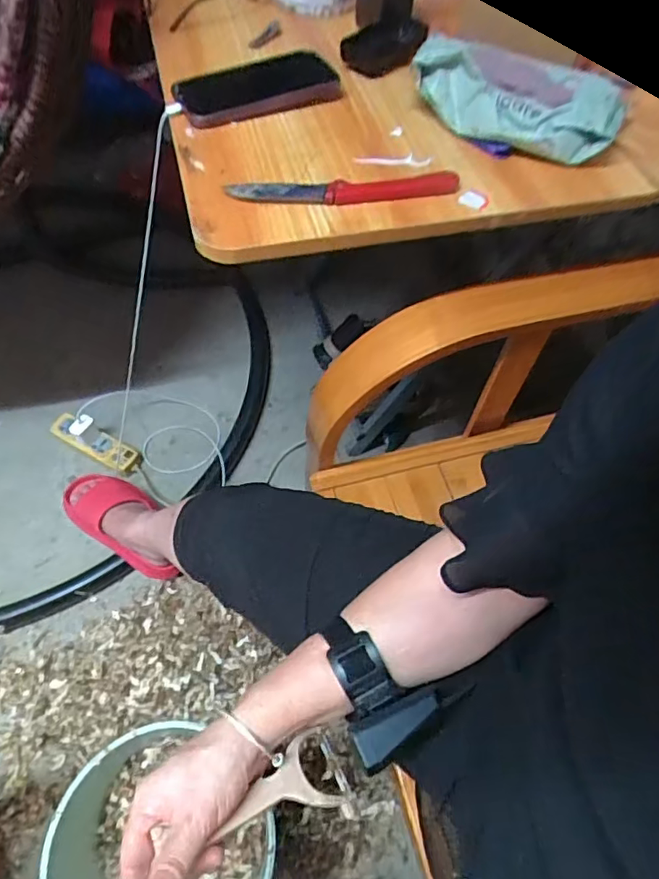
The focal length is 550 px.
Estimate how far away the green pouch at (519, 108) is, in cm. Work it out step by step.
Opposite edges: (412, 62), (625, 119)
True size across the view ≈ 20.5 cm
Apparent size = √((625 - 412)² + (119 - 62)²) = 220 px
Depth = focal length × true size / apparent size = 550 × 20.5 / 220 = 51.2 cm
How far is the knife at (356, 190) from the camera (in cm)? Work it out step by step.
Opposite edges: (227, 196), (460, 182)
True size across the view ≈ 20.0 cm
Apparent size = √((460 - 227)² + (196 - 182)²) = 233 px
Depth = focal length × true size / apparent size = 550 × 20.0 / 233 = 47.2 cm
